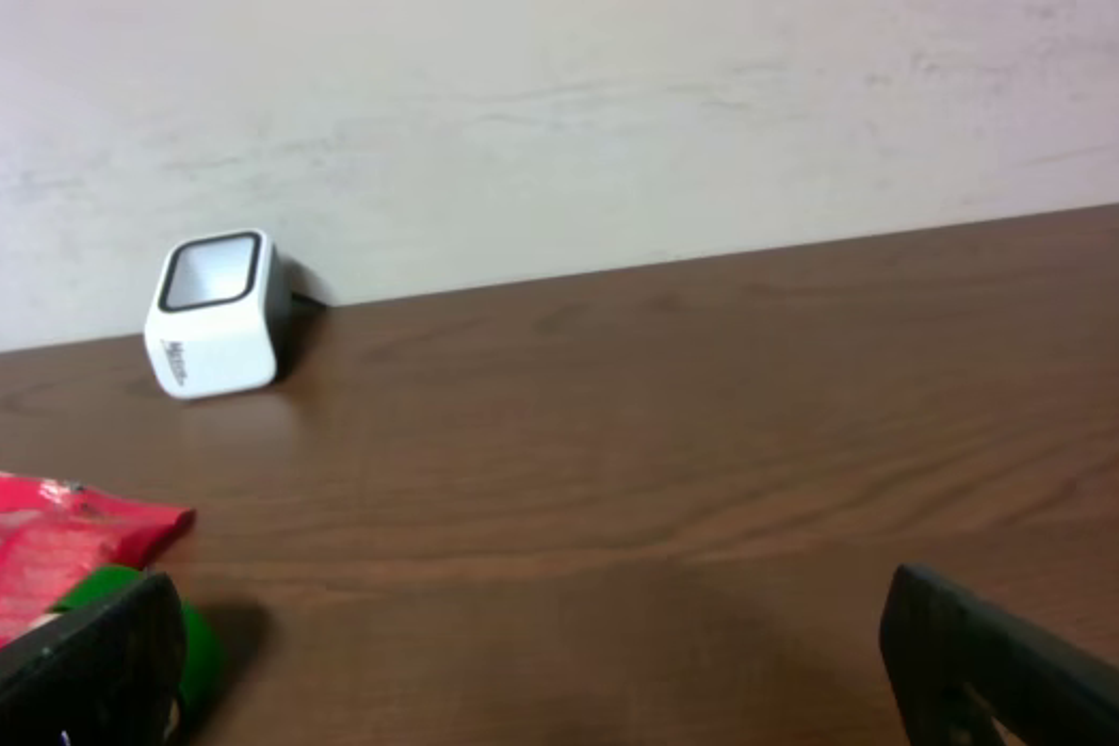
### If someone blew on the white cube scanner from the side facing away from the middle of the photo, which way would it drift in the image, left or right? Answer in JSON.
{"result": "right"}

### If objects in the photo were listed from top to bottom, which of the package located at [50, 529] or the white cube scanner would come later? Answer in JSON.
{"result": "the package"}

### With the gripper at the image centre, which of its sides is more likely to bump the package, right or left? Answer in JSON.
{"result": "left"}

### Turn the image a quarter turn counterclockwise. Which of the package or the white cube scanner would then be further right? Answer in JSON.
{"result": "the package"}

